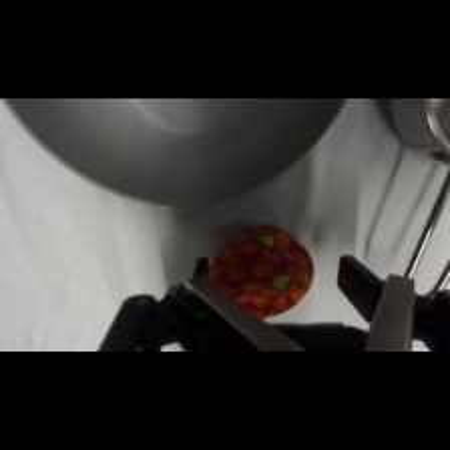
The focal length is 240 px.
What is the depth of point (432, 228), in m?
0.149
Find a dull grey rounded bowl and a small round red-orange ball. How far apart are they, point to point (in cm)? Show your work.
Dull grey rounded bowl: at (181, 145), depth ≈ 16.5 cm
Small round red-orange ball: at (262, 272), depth ≈ 15.3 cm
Difference across the image ≈ 9.9 cm
Depth difference = 16.5 − 15.3 = 1.2 cm
Straight-line distance = √(difference across the image² + depth difference²) = √(9.9² + 1.2²) = 10.0 cm
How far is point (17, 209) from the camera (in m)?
0.185
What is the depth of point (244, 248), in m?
0.158
